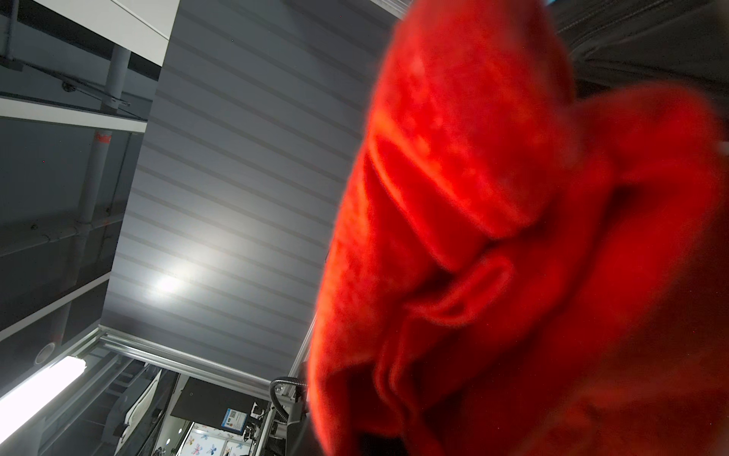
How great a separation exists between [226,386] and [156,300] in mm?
292

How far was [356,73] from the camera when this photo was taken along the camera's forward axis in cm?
60.2

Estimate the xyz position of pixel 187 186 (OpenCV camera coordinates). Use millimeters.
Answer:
(-402, -82, 626)

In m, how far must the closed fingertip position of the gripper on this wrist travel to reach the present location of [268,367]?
0.778

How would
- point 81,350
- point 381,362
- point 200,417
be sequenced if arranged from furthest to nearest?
1. point 200,417
2. point 81,350
3. point 381,362

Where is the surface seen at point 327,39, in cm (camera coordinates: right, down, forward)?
(-5.5, -39.0, 58.2)

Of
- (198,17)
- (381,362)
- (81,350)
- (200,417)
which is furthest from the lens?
(200,417)

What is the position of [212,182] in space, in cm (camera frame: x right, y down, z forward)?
(-34.3, -9.2, 62.8)

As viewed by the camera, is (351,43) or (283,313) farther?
(283,313)

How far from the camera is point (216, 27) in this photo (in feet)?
1.840

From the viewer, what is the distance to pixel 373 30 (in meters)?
0.584

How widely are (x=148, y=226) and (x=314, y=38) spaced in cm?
58.6

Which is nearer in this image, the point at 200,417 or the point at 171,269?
the point at 171,269

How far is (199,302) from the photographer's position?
68.9 centimetres

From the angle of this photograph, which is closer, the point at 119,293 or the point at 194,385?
the point at 119,293

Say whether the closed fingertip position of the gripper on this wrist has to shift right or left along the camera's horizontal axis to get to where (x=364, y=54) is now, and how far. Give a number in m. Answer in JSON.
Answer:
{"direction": "right", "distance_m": 0.030}

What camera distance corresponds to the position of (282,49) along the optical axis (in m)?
0.580

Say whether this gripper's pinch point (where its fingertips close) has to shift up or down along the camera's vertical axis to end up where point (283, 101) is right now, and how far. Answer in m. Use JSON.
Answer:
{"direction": "up", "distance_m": 0.318}

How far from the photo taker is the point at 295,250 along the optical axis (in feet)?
2.230

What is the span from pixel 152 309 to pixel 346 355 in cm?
83.2

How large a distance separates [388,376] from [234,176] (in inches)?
25.52

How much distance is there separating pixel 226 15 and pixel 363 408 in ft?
2.404

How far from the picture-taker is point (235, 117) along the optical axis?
60.2 cm

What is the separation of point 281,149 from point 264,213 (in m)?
0.156

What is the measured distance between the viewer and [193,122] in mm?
596

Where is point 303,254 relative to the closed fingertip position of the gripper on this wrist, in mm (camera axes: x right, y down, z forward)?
(-129, 28, 590)

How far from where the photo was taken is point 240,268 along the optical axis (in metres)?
0.679
